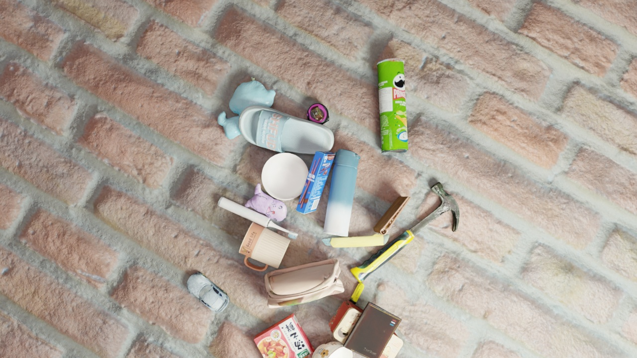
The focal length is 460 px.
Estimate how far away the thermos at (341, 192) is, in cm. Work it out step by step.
Opposite edges: (348, 150), (335, 236)
True size across the view ≈ 22.1 cm
Apparent size = √((348 - 335)² + (236 - 150)²) = 87 px
Distance from the camera = focal length · true size / apparent size = 460 · 22.1 / 87 = 116.9 cm
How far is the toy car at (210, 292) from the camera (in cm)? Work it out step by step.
Opposite edges: (188, 277), (225, 308)
True size across the view ≈ 12.2 cm
Apparent size = √((225 - 188)² + (308 - 277)²) = 48 px
Distance from the camera = focal length · true size / apparent size = 460 · 12.2 / 48 = 116.9 cm
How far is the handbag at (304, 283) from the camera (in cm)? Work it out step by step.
Opposite edges: (265, 288), (340, 273)
True size across the view ≈ 17.7 cm
Apparent size = √((340 - 265)² + (288 - 273)²) = 76 px
Distance from the camera = focal length · true size / apparent size = 460 · 17.7 / 76 = 107.1 cm
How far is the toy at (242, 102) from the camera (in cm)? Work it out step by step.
Opposite edges: (225, 135), (274, 90)
True size across the view ≈ 17.2 cm
Apparent size = √((274 - 225)² + (135 - 90)²) = 67 px
Distance from the camera = focal length · true size / apparent size = 460 · 17.2 / 67 = 118.1 cm
